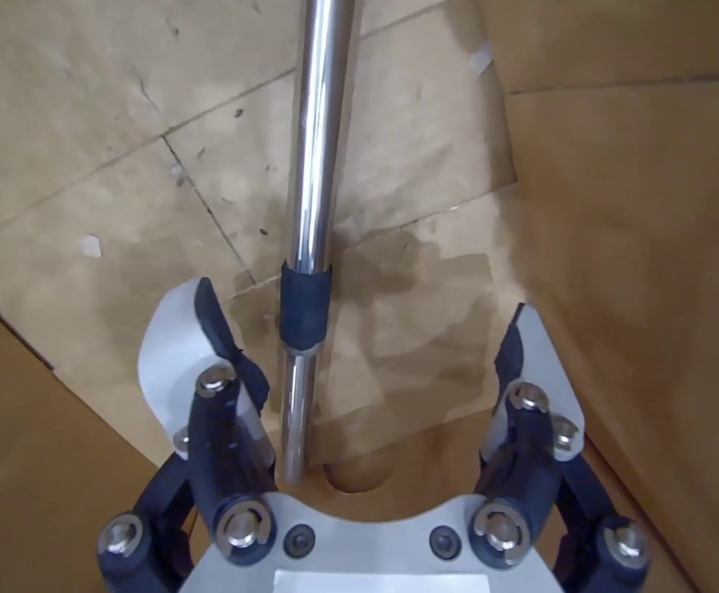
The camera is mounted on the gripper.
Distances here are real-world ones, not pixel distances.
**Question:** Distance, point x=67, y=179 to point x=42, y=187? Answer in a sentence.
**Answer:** The real-world distance between point x=67, y=179 and point x=42, y=187 is approximately 4.4cm.

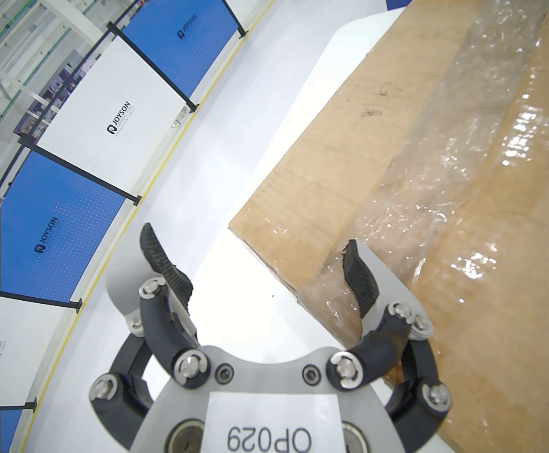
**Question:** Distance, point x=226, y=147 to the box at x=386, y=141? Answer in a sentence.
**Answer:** The real-world distance between point x=226, y=147 and the box at x=386, y=141 is approximately 187.8cm.

